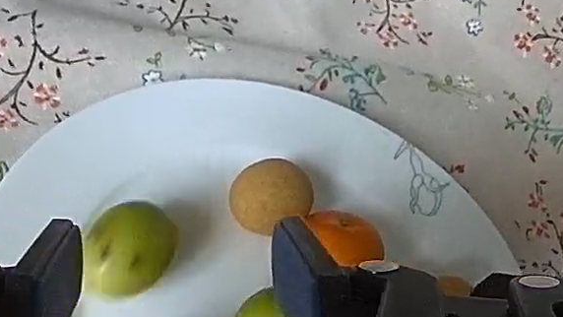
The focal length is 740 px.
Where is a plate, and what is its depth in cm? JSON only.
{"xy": [180, 128], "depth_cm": 27.9}
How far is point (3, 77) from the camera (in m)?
0.283
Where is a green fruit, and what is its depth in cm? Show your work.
Position in the image: (128, 249)
Edge pixels: (131, 201), (131, 296)
Size in the image = 296 - 201 = 95 px
Actual size: about 3.1 cm
Distance from the camera = focal length * actual size / size in the image = 740 * 3.1 / 95 = 24.1 cm
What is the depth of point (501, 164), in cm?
32.5
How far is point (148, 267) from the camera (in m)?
0.224
